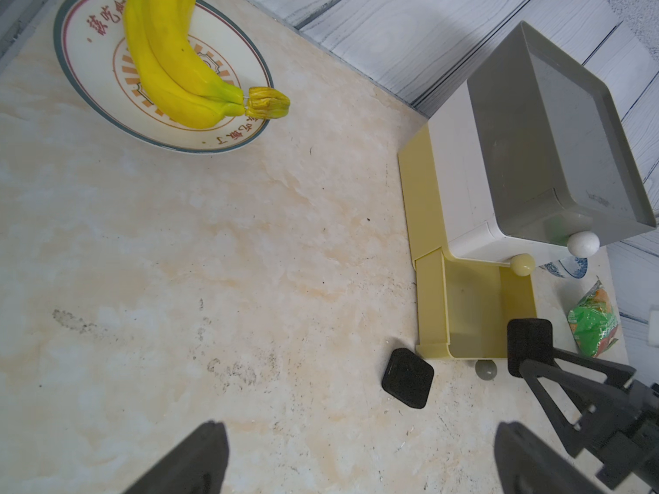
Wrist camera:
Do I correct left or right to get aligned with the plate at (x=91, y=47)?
Hmm, left.
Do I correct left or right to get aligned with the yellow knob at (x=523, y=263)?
Hmm, right.
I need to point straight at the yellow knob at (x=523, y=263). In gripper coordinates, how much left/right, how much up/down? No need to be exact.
It's 0.21 m right and 0.07 m down.
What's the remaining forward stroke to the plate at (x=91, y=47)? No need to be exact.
0.28 m along the approach axis.
